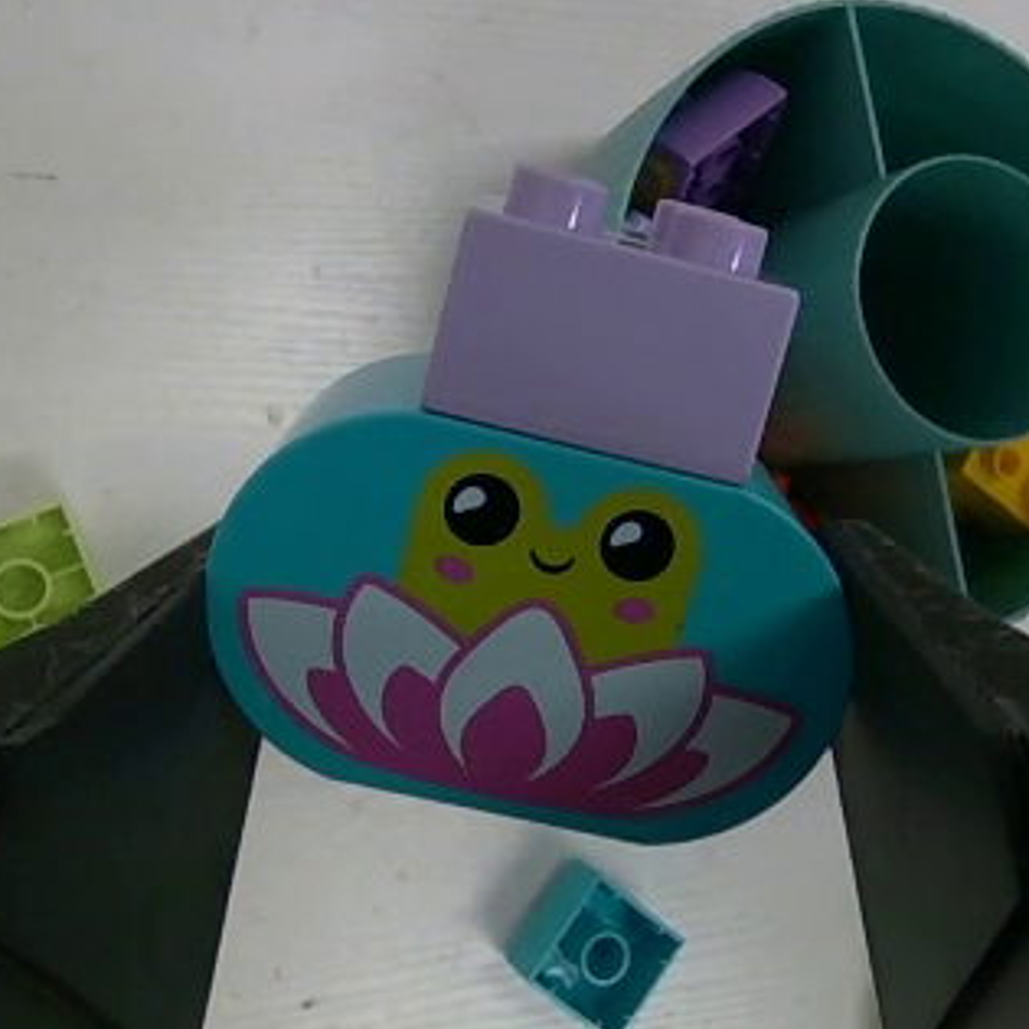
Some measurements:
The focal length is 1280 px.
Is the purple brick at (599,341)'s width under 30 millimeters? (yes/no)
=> Yes.
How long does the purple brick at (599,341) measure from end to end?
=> 3 centimeters.
